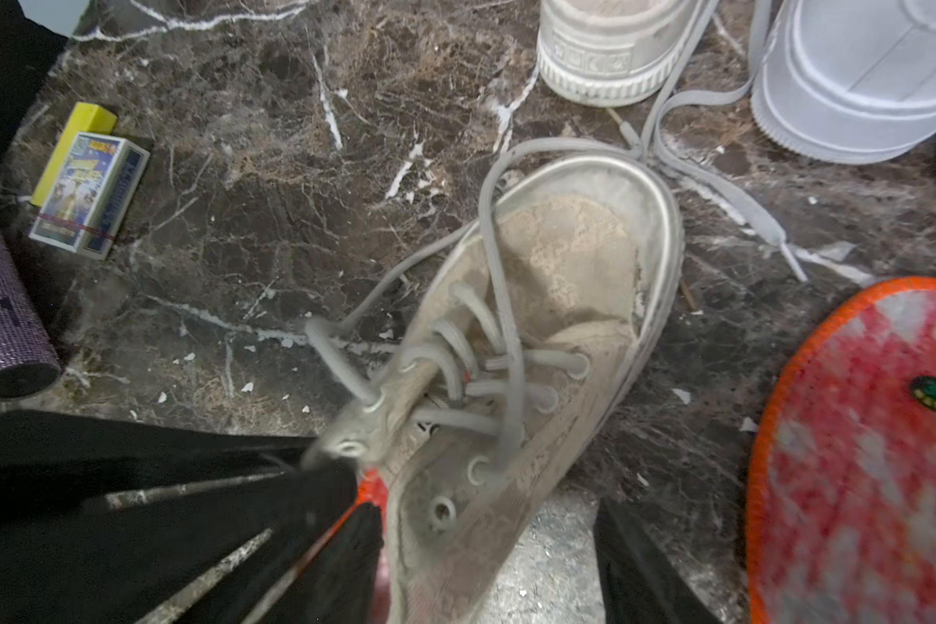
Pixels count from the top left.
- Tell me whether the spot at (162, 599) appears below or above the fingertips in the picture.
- In the picture, the spot at (162, 599) is below the fingertips.
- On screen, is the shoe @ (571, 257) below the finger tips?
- No.
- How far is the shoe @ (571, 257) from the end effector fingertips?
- Around 0.094 meters to the shoe @ (571, 257).
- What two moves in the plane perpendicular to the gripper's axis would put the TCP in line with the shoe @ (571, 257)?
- Move 0.034 meters right and 0.043 meters up.
